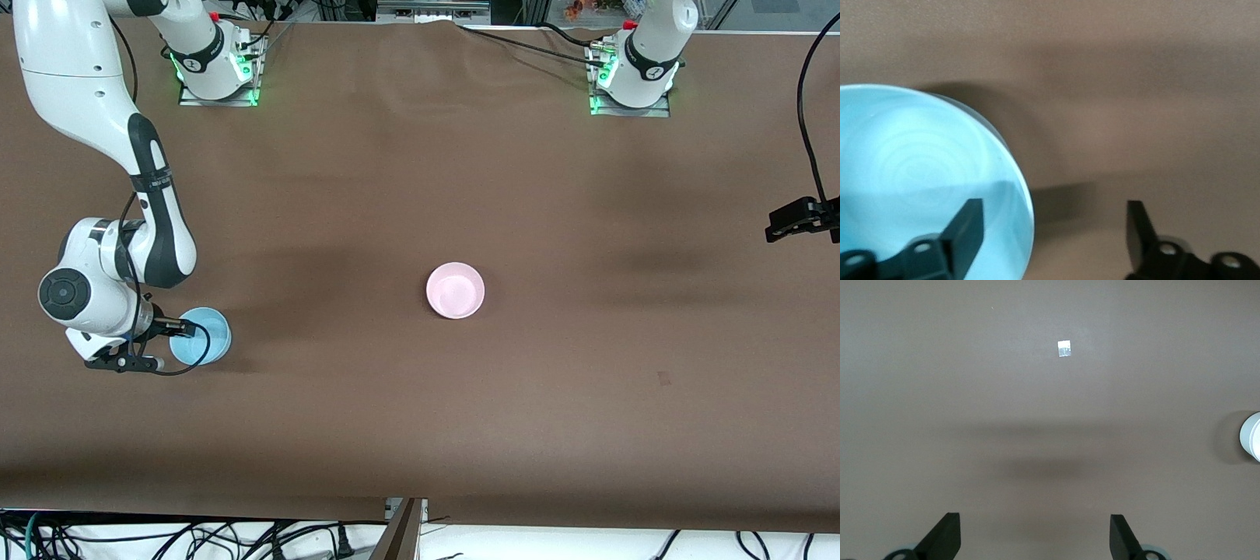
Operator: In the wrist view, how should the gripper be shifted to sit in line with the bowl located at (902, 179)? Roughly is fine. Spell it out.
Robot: left eight centimetres, up two centimetres
